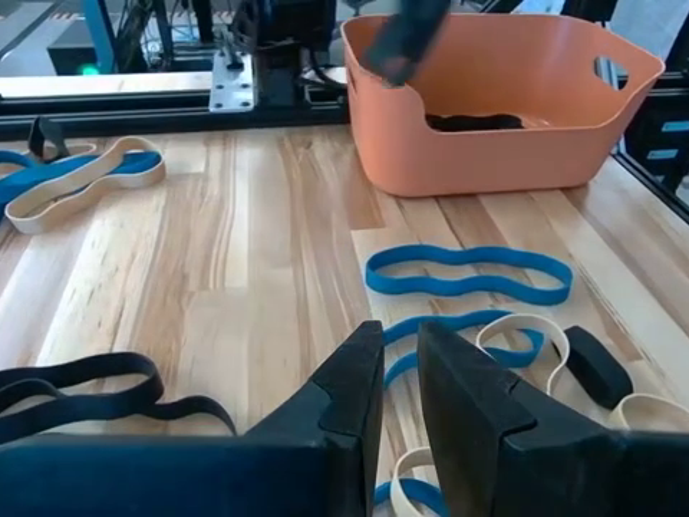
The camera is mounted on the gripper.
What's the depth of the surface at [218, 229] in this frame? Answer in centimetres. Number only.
40.8
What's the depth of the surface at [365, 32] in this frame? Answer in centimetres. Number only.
47.8
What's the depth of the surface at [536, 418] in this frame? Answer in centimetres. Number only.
6.1
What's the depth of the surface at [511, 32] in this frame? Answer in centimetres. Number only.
50.4
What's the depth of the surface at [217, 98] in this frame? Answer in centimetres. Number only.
55.6
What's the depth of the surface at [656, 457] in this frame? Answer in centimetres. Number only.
3.4
